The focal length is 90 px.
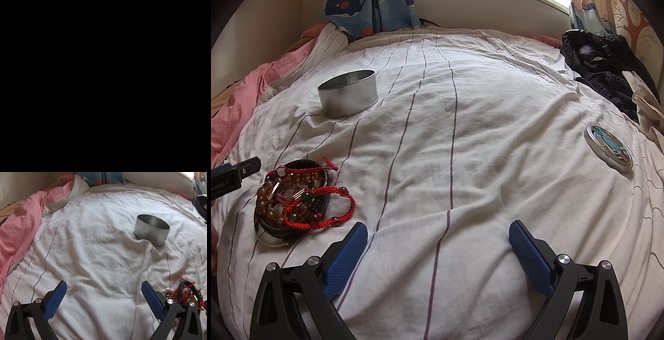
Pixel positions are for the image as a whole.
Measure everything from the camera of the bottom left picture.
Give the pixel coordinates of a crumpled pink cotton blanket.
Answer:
(9,242)

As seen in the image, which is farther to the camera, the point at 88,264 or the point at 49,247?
the point at 49,247

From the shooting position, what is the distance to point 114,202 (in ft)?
1.402

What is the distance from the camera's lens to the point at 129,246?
0.596ft

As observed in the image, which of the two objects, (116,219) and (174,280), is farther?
(116,219)

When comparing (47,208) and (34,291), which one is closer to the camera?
(34,291)

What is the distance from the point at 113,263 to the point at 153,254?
0.081 m

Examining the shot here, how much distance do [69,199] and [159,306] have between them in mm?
617

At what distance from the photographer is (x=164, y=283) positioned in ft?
0.437

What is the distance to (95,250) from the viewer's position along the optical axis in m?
0.184

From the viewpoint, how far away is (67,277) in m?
0.150

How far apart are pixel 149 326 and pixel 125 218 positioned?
0.945 ft

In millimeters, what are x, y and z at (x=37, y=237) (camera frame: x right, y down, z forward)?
(-198, -55, 222)

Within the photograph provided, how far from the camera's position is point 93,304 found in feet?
0.362

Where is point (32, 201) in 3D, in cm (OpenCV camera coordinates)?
(-25.7, -19.8, 21.4)

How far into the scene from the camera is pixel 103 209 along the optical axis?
32.5 cm

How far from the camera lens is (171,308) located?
5.1cm

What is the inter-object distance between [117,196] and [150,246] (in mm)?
541
